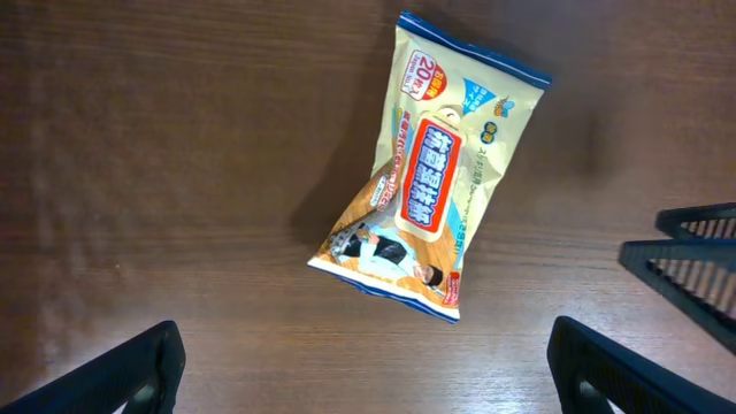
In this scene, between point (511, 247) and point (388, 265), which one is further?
point (511, 247)

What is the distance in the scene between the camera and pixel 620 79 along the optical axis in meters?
0.34

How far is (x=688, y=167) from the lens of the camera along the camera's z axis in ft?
1.16

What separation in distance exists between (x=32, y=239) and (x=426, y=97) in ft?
1.14

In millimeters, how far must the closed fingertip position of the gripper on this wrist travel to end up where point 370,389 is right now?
287

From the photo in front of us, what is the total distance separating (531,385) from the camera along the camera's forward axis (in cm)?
36.2

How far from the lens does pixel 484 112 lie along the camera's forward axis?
1.025ft

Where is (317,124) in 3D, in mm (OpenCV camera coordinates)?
(-45, -71, 321)

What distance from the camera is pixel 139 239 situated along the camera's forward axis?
0.32 metres

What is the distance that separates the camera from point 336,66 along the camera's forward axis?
0.32m

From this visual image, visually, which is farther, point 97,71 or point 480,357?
point 480,357

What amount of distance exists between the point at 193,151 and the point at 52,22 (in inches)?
5.76

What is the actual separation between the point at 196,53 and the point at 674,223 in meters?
0.41

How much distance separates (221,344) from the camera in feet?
1.09

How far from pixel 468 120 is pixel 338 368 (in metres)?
0.25

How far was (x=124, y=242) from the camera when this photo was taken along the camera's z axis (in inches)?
12.45

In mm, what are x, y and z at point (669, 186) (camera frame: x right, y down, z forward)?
(287, -20, 354)

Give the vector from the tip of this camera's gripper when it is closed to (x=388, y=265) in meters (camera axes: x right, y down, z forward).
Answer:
(0.015, 0.011, 0.195)

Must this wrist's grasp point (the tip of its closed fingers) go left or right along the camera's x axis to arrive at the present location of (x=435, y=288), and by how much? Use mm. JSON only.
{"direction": "right", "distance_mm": 53}

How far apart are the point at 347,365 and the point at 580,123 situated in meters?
0.31

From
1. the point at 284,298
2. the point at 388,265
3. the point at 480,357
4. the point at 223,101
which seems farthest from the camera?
the point at 480,357

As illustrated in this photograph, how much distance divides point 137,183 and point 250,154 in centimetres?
9.7

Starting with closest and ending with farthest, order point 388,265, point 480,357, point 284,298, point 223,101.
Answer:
point 388,265 → point 223,101 → point 284,298 → point 480,357

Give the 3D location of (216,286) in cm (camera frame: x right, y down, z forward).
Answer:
(-13.5, 6.9, 32.7)

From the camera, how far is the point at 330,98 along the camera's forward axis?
319 millimetres

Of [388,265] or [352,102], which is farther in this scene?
[352,102]

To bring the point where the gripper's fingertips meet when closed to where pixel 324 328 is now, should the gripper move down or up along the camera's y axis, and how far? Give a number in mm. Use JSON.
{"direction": "down", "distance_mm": 76}
